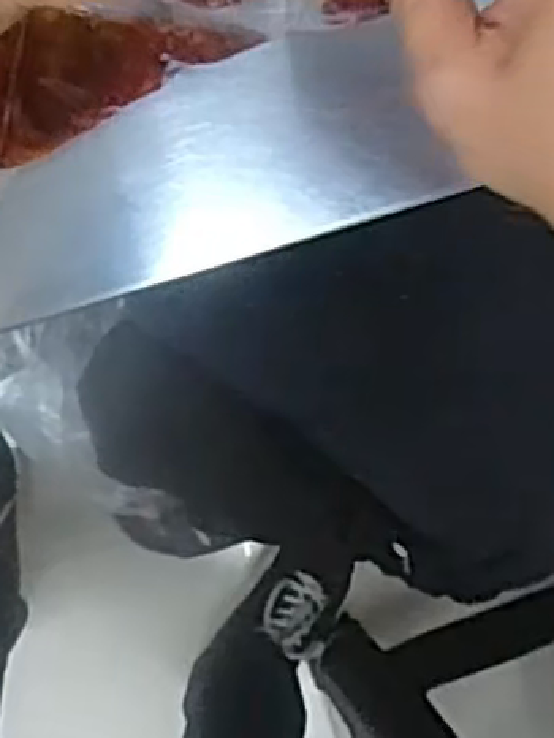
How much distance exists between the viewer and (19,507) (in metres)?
1.21

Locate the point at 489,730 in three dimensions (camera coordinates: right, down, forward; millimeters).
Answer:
(258, 435, 1392)

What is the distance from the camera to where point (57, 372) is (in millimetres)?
1157

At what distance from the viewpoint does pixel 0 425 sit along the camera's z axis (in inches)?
46.97

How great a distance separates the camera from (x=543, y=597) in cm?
115.8

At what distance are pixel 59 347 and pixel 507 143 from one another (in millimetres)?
916

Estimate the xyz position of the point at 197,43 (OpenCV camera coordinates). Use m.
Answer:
(-0.027, -0.112, 0.368)

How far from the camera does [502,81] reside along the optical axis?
293 mm

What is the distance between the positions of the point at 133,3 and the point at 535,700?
3.948 feet

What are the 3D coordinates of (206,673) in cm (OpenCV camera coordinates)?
(-7.9, 33.5, 126.3)

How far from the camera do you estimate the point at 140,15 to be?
1.161 ft

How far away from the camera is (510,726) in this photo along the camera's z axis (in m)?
1.38

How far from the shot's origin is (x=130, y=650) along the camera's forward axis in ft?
4.11

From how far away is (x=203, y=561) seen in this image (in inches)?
49.84
